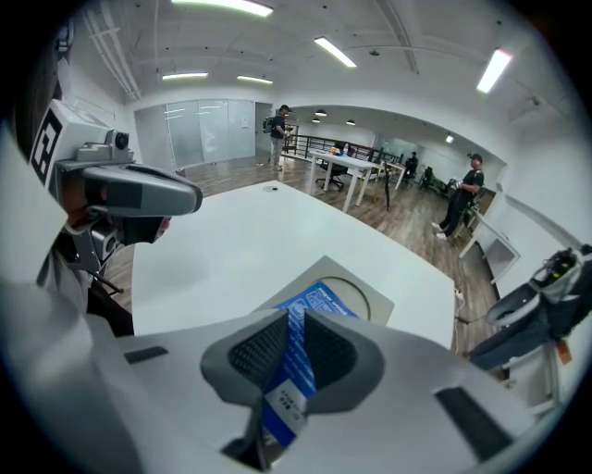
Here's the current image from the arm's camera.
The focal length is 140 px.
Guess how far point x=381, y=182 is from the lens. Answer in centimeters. 374.1 centimeters
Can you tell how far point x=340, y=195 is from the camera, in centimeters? 247.5 centimeters
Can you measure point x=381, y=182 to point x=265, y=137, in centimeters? 487.4 centimeters
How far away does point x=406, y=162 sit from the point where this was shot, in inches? 157.4 inches
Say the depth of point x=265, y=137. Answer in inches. 197.1 inches
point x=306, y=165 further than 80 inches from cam yes
